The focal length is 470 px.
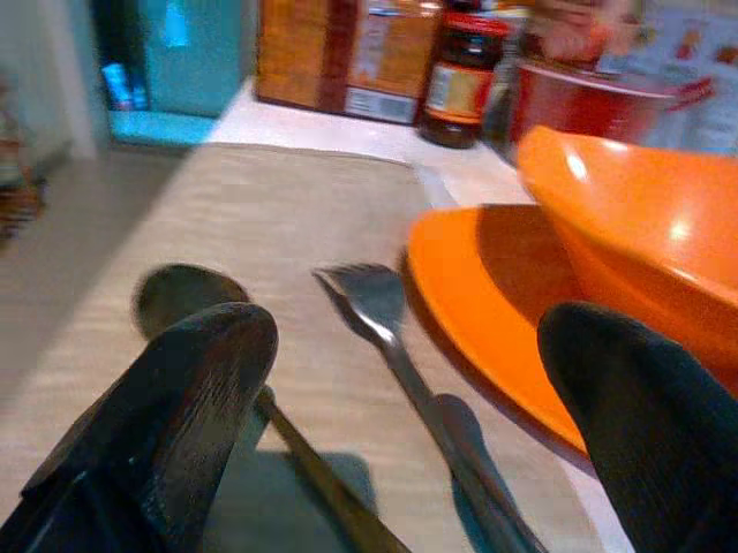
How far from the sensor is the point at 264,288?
206 millimetres

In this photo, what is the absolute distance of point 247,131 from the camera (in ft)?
1.275

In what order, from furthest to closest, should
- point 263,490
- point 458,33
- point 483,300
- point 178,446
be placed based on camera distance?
point 458,33 > point 483,300 > point 263,490 > point 178,446

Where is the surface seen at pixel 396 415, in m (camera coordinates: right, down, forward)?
(0.008, 0.048, 0.160)

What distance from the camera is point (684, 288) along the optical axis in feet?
0.428

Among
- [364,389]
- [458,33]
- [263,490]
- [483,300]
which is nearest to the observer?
[263,490]

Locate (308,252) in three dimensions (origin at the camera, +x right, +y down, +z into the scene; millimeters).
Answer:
(-33, -12, 235)

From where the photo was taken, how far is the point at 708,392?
64 millimetres

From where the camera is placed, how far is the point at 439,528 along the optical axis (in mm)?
131

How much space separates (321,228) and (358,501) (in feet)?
0.517

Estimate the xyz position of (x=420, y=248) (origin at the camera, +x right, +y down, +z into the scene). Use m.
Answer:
(0.023, -0.014, 0.224)

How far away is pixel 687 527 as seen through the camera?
61 millimetres

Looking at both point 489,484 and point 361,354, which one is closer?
point 489,484

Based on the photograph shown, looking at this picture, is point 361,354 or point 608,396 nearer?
point 608,396

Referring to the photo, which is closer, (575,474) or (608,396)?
(608,396)

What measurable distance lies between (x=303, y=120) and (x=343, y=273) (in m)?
0.263

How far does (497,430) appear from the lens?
159 mm

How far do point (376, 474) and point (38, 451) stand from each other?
98mm

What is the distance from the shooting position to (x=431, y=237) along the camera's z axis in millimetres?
236

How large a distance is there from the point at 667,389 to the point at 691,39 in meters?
0.426

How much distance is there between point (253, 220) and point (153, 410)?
0.663 ft

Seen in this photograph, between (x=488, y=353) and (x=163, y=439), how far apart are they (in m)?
0.138

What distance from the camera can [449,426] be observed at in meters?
0.158
